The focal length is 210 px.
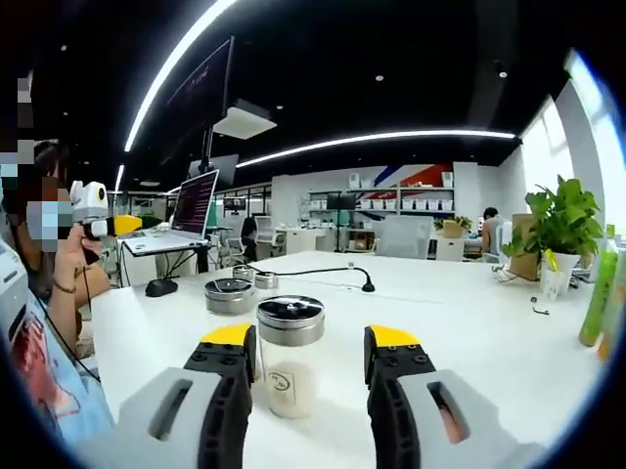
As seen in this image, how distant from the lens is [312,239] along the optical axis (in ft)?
12.374

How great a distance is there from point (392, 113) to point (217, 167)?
2891 mm

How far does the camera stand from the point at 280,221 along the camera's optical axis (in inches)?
218.97

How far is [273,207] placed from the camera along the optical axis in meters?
5.581

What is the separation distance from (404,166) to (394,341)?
17.916 ft

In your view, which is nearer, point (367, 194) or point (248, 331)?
point (248, 331)

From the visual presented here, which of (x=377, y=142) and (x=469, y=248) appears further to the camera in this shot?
(x=377, y=142)

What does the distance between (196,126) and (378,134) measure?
343.3 centimetres

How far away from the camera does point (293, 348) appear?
0.437 feet

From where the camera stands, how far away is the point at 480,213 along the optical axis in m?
3.550

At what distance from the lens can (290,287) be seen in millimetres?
567

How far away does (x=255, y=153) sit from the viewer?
4.527 m

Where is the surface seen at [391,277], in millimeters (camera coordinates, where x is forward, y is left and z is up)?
(661, -277, -151)

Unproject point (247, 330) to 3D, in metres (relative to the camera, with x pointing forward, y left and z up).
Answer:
(0.096, 0.033, -0.050)

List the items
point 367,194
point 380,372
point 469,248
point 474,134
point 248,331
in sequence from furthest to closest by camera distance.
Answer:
point 367,194 → point 474,134 → point 469,248 → point 248,331 → point 380,372

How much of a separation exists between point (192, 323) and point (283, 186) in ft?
18.058

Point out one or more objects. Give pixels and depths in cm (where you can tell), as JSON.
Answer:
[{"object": "laptop", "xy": [176, 220], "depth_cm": 75.8}, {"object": "seasoning bottle", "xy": [291, 355], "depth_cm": 13.4}, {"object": "white bench", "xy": [470, 322], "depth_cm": 28.5}, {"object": "potted plant", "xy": [559, 229]}, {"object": "black cable", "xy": [313, 273]}]

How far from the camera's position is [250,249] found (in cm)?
339.9
